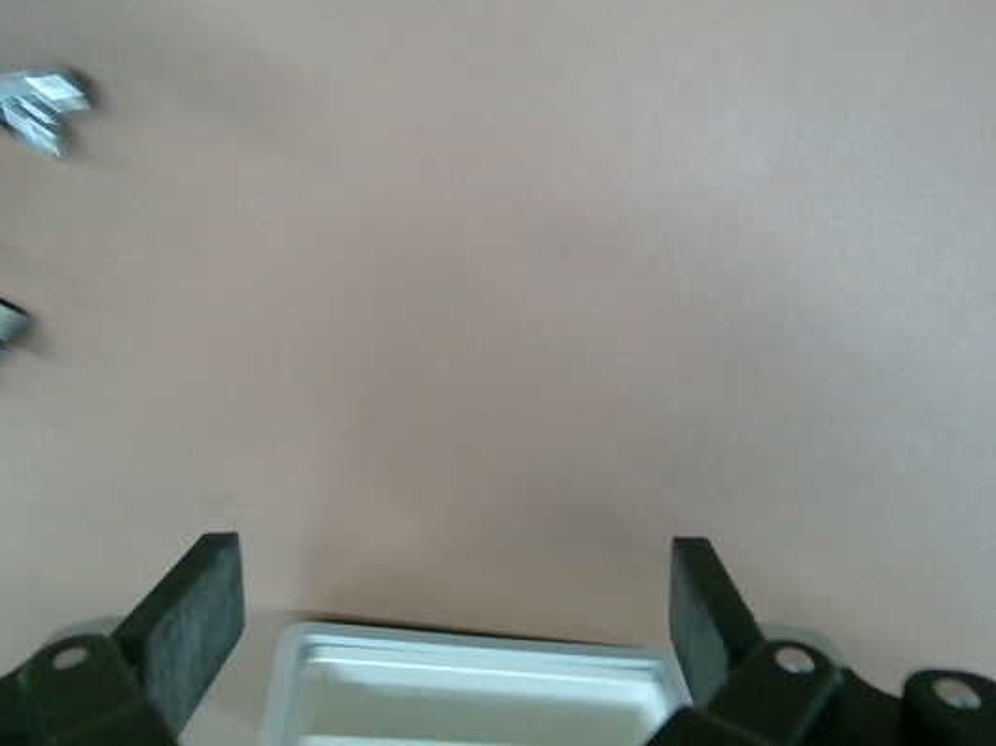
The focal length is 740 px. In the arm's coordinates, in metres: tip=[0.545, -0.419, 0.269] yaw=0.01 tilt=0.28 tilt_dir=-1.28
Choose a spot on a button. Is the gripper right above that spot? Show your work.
Button: pixel (23, 103)
Where the gripper would land: (443, 239)
Error right in the picture ~ -0.205 m
Error up in the picture ~ 0.085 m
Picture right, in the arm's axes = (cos(yaw), sin(yaw)) = (cos(0.01), sin(0.01)) = (1.000, 0.010)
Picture up, in the arm's axes = (-sin(yaw), cos(yaw)) = (-0.010, 1.000)
Move = error right * picture right + error up * picture up = -0.205 * (1.000, 0.010) + 0.085 * (-0.010, 1.000) = (-0.206, 0.083) m
Goal = tip + move = (0.545, -0.419) + (-0.206, 0.083) = (0.339, -0.336) m
Length of the move = sqrt((-0.206)**2 + 0.083**2) = 0.222 m
Lined up (within 0.02 m)? 0.222 >= 0.02, so no
